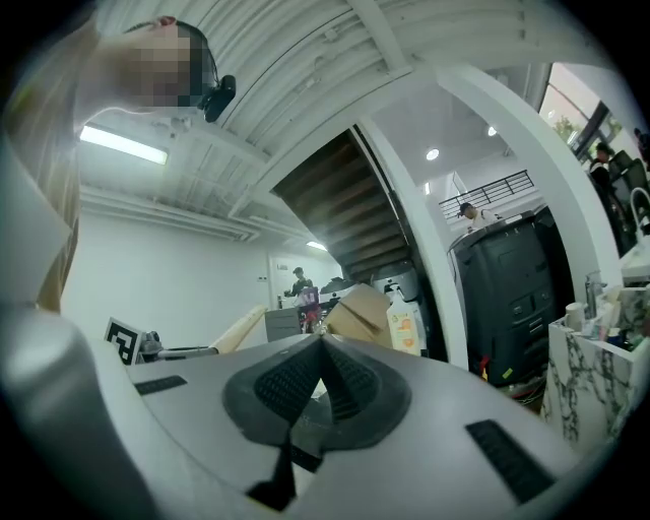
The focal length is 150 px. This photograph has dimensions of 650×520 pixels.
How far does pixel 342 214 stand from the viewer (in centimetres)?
230.9

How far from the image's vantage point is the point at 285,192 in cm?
208.5

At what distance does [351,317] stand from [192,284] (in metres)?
2.70

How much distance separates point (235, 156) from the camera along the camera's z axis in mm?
1565

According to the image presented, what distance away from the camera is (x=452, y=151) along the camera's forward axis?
4045 millimetres

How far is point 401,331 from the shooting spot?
0.52m

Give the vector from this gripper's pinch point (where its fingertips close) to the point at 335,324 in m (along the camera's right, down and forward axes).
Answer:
(0.067, 0.320, 0.718)

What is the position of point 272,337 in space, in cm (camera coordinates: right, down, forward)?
(-52.1, 79.1, 138.8)

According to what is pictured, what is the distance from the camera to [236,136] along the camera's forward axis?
50.95 inches

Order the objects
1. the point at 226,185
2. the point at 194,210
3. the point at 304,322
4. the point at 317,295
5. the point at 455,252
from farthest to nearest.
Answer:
the point at 194,210
the point at 226,185
the point at 317,295
the point at 304,322
the point at 455,252

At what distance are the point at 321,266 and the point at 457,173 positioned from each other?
22.857 ft

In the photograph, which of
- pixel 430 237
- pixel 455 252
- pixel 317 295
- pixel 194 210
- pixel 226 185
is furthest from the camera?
pixel 194 210

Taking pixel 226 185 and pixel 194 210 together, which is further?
pixel 194 210

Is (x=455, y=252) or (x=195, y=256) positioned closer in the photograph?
(x=455, y=252)

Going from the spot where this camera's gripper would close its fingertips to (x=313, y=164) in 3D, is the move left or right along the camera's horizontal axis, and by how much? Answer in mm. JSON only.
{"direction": "left", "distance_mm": 143}

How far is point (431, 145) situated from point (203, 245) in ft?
23.28

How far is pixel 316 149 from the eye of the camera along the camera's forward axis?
1.49 m

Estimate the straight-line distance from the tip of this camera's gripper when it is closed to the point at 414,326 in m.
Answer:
0.57

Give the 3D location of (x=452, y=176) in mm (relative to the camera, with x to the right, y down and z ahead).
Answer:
(5722, -3695, 5230)

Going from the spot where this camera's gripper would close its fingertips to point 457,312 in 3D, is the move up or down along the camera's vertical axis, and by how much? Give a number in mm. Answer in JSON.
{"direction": "down", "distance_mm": 239}

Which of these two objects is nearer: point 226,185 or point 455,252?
point 455,252

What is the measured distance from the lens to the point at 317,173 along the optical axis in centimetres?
185.5

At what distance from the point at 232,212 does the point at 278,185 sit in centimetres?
83.1

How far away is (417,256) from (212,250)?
3.69 m

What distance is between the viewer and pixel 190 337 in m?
1.79

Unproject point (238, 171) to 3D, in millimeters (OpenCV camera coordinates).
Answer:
(-1176, -1184, 1756)

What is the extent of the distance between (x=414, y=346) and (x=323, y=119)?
1.83 metres
